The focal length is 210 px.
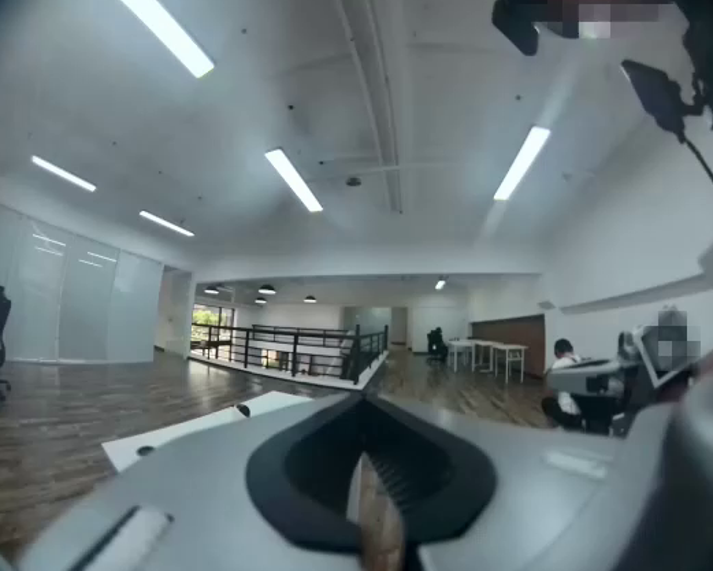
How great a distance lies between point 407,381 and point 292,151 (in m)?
4.52

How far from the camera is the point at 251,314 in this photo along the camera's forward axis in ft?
18.34

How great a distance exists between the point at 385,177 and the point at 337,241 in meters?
1.52

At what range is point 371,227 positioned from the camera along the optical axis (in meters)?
3.84

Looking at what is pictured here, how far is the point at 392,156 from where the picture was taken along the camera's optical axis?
256.8 cm

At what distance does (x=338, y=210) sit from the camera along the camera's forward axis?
3966 millimetres

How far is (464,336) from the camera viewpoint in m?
5.62

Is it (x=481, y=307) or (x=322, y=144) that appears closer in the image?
(x=322, y=144)

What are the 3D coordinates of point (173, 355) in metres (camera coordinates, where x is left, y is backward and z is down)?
(4.713, -4.123, 1.732)

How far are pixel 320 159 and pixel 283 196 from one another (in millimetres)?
1248

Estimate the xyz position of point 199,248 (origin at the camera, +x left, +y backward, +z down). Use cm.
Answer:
(421.2, -478.0, -103.9)

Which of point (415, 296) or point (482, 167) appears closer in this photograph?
point (482, 167)

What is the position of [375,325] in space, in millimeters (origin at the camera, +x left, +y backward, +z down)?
(-632, -6713, 1305)

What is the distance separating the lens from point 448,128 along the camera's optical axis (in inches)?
81.84

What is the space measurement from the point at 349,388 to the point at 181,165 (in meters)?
4.87

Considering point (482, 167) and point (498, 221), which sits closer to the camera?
point (482, 167)

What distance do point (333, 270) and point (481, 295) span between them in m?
4.70

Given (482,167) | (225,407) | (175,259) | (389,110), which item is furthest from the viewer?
(175,259)

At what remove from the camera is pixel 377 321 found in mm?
6746

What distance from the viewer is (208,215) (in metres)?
4.24

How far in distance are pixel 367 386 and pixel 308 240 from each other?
10.049ft

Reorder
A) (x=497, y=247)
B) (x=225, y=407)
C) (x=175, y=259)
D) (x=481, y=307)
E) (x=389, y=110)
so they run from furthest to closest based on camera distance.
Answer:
1. (x=481, y=307)
2. (x=175, y=259)
3. (x=497, y=247)
4. (x=225, y=407)
5. (x=389, y=110)

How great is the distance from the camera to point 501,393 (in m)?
2.77
